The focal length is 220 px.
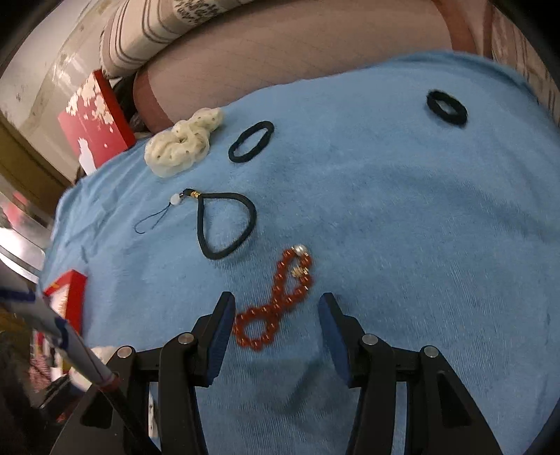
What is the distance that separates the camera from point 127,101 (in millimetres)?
363

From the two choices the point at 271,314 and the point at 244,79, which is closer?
the point at 271,314

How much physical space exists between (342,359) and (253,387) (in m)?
0.066

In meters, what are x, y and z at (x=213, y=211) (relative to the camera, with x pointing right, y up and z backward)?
(-0.054, 0.025, -0.178)

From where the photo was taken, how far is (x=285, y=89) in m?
0.272

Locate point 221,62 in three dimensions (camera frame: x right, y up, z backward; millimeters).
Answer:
(-100, 325, -280)

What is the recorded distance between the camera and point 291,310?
4.74 inches

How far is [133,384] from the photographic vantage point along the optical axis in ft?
0.158

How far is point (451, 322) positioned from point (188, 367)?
5.05 inches

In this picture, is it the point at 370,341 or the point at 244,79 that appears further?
the point at 244,79

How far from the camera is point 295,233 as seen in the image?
0.141m

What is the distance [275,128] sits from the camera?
0.208m

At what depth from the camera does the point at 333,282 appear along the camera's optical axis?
0.119 metres

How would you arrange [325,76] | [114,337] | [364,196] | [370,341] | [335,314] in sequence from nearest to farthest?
1. [370,341]
2. [335,314]
3. [364,196]
4. [114,337]
5. [325,76]

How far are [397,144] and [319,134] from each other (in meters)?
0.073

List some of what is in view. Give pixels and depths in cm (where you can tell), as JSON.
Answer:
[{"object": "cloth", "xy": [403, 228], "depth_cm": 11.6}, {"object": "cream scrunchie", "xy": [182, 144], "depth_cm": 22.9}, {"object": "red bead bracelet", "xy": [277, 301]}]

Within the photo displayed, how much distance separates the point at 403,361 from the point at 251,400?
0.291ft

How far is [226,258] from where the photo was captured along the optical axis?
5.95 inches
